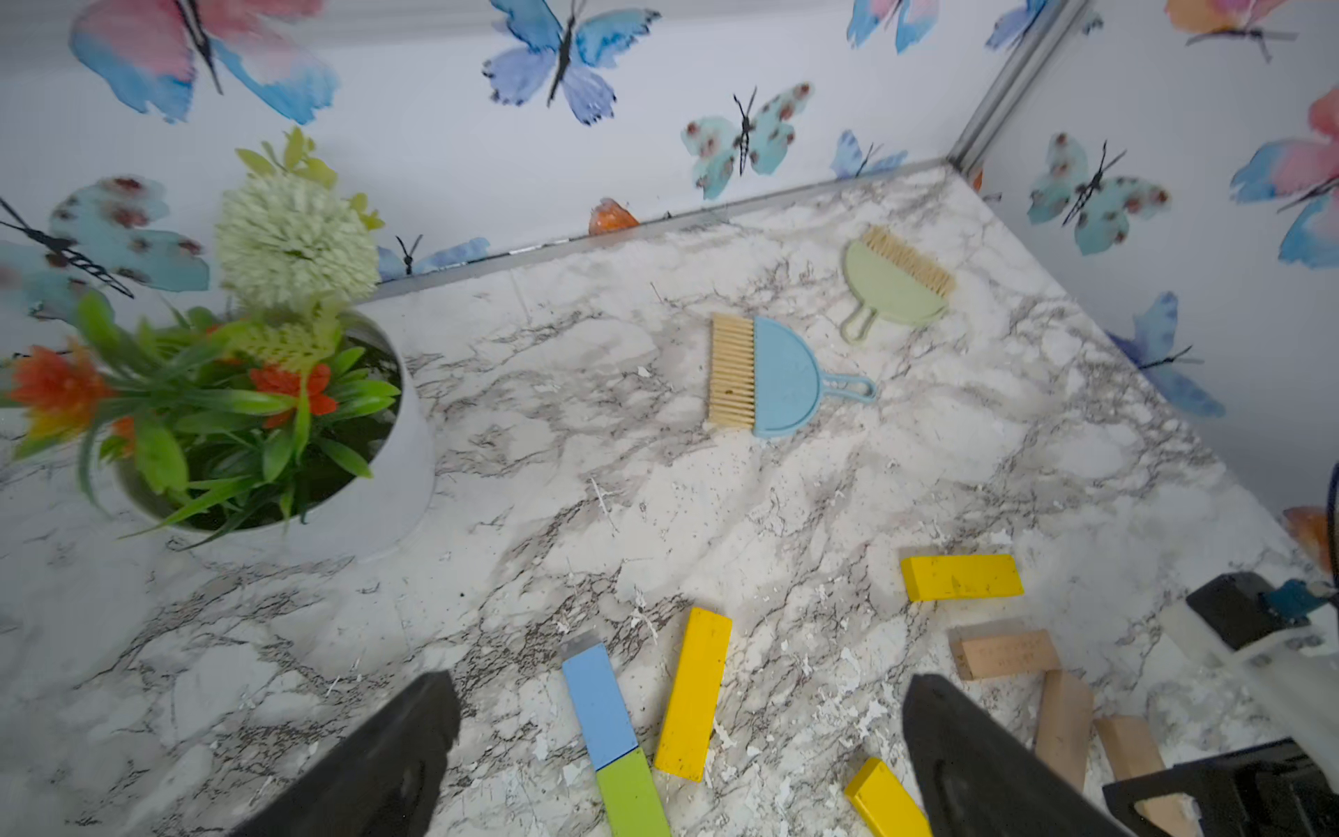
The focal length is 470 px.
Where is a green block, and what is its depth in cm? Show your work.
Pixel: (634, 809)
Edges: (606, 808), (656, 791)
Span in the image = √((656 - 606)² + (808 - 791)²) = 53 px
Real span ≈ 3.0 cm
Distance from the camera = focal length · real span / span in the image = 470 · 3.0 / 53 = 26.6 cm
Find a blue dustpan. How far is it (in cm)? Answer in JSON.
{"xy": [792, 381], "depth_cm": 42.7}
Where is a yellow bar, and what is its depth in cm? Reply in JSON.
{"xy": [685, 734], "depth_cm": 28.8}
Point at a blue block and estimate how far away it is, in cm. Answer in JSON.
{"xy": [597, 699], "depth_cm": 29.0}
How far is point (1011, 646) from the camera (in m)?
0.344
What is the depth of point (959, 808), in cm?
8.0
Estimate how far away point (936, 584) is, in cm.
35.7
